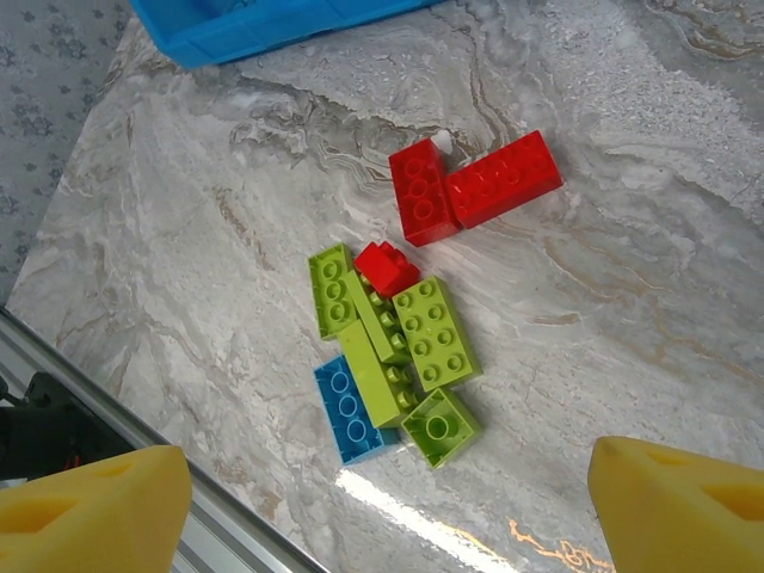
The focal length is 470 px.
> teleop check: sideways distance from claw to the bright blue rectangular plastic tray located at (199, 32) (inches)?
left: 6.5
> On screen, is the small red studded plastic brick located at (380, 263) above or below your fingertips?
above
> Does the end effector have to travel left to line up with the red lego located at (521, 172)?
no
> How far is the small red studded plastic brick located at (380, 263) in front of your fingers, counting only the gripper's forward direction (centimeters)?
20.1
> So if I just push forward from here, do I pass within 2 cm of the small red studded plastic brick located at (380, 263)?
no
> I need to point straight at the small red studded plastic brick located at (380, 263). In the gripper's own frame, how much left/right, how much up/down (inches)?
left: 0.1, down: 1.5
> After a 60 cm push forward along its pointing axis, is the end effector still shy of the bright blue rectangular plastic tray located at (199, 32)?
no
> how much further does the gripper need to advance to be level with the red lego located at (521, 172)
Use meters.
0.205
